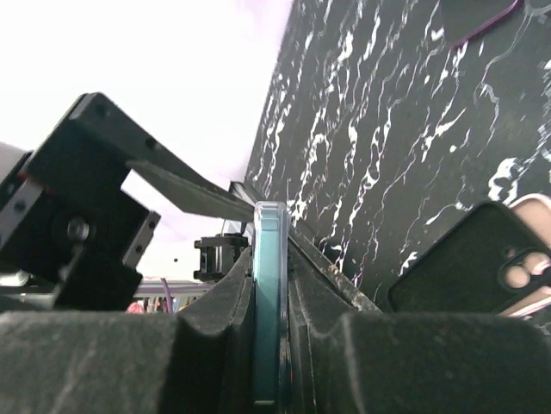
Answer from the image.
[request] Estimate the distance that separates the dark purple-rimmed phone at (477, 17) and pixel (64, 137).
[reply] approximately 371 millimetres
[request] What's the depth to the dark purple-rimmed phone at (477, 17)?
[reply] approximately 322 millimetres
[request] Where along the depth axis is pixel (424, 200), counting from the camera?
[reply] approximately 355 millimetres
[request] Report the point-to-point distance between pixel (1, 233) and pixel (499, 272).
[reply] approximately 339 millimetres
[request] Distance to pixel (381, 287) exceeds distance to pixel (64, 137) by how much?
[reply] approximately 205 millimetres
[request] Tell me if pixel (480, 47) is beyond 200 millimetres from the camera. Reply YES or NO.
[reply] YES
